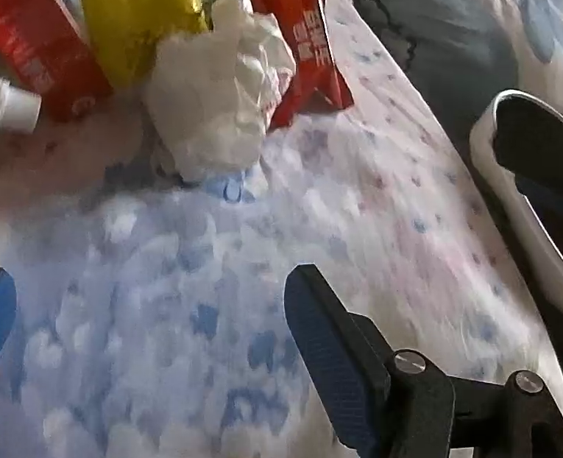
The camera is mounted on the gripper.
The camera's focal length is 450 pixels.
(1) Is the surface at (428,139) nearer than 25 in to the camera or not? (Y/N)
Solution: Y
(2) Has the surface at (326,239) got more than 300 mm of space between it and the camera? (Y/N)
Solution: N
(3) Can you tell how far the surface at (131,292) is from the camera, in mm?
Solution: 153 mm
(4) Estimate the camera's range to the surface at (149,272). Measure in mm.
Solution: 160 mm
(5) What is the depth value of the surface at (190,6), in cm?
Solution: 15.9 cm
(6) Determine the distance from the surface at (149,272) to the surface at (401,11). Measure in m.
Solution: 0.387 m
